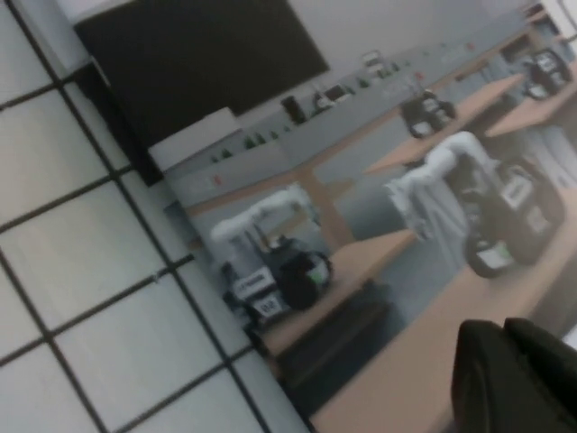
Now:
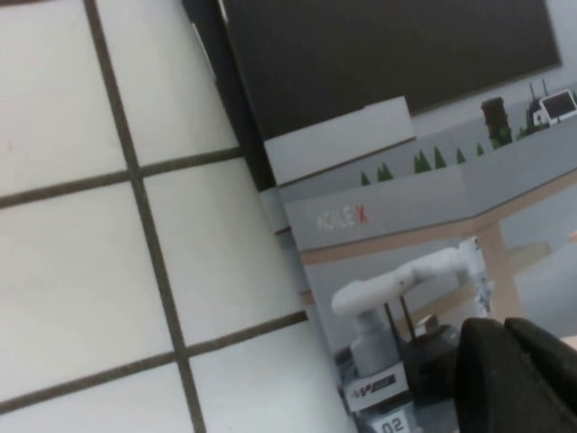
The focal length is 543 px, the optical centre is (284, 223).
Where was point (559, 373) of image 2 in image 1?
on the gripper
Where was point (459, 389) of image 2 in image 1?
on the gripper
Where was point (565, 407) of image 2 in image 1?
on the gripper
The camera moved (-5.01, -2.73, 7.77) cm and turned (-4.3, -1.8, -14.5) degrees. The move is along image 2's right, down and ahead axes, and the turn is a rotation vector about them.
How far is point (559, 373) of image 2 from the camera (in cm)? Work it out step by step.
In image 1: it moves with the camera, so can't triangulate
Depth ≈ 8.9 cm
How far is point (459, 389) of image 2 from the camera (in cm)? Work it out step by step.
In image 1: it moves with the camera, so can't triangulate
Depth ≈ 11.3 cm
